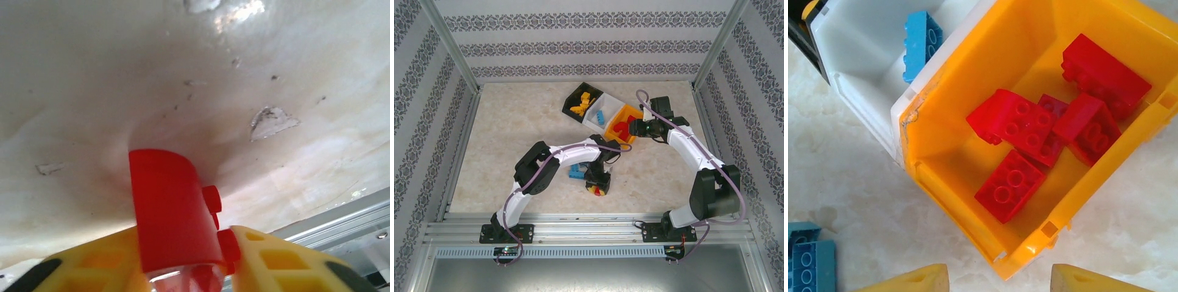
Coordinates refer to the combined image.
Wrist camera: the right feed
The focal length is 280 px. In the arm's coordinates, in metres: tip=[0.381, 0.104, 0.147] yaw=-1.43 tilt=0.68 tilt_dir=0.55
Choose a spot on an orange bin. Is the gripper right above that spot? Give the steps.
Orange bin: at (1012, 57)
Spot straight below the gripper: (1033, 255)
Offset right in the picture: about -0.017 m
Offset up in the picture: about 0.137 m
Picture right, in the arm's axes = (cos(yaw), sin(yaw)) = (cos(-1.43), sin(-1.43)) = (0.140, -0.990)
Picture up, in the arm's axes = (-sin(yaw), cos(yaw)) = (0.990, 0.140)
Move = offset right * picture right + offset up * picture up = -0.017 * (0.140, -0.990) + 0.137 * (0.990, 0.140) = (0.133, 0.036) m
New position = tip + move = (0.381, 0.104) + (0.133, 0.036) = (0.514, 0.140) m
Length of the move = sqrt(0.133^2 + 0.036^2) = 0.138 m
Lined up (within 0.02 m)? 0.138 >= 0.02, so no
